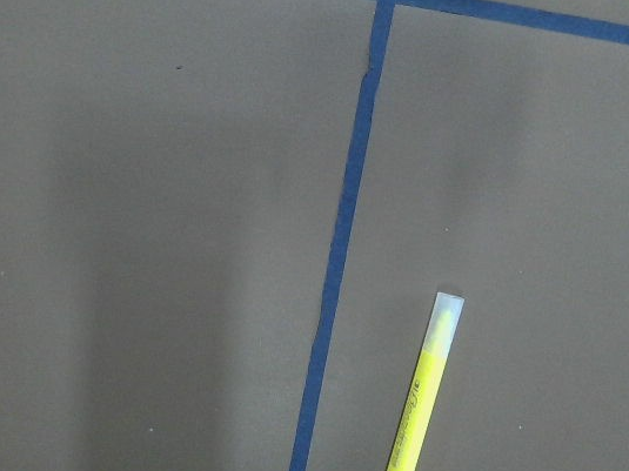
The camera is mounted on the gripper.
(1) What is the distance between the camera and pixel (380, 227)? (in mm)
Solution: 319 mm.
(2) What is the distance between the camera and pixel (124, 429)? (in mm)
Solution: 332 mm.
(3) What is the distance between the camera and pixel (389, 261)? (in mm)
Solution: 321 mm.
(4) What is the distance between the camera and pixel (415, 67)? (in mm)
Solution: 309 mm.
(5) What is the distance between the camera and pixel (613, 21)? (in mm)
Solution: 306 mm.
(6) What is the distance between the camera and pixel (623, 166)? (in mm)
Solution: 315 mm.
